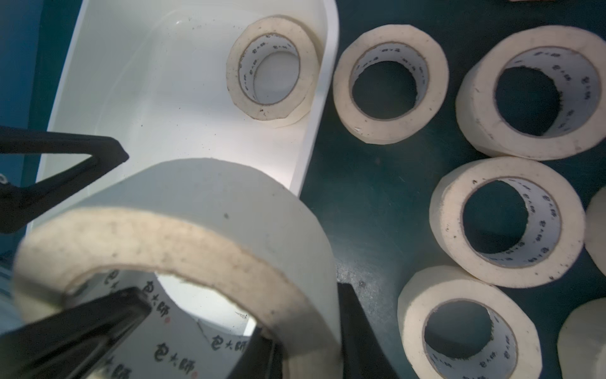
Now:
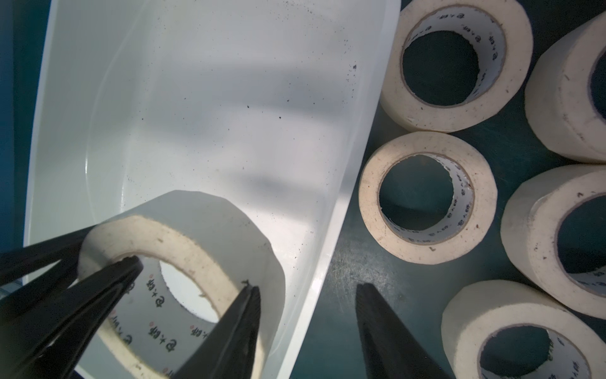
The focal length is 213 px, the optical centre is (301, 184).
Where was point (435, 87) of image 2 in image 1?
[383, 105]
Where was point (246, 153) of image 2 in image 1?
[231, 158]
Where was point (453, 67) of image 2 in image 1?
[396, 89]
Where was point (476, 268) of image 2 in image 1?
[423, 256]
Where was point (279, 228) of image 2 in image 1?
hidden
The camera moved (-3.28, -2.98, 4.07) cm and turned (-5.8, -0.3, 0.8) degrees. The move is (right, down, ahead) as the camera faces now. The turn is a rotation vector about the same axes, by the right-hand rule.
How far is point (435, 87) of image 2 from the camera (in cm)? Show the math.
In image 1: (383, 105)
Lens distortion: small, but non-square pixels can throw off triangulation
Depth ≈ 21.7 cm
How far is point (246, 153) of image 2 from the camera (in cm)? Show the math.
In image 1: (231, 158)
Lens distortion: small
Corrected for the turn = (231, 158) rotated by (5.8, 0.3, -0.8) degrees = (231, 137)
Disparity in y = 137 − 153 = -16 px
Pixels from centre = 137 − 184 = -47 px
Depth = (focal length × move down − pixels from centre × move ahead) / disparity = (213 × (-2.98) − (-47) × 4.07) / (-16) = (-634.74 − (-191.29)) / (-16) = -443.45 / (-16) = 27.7 cm
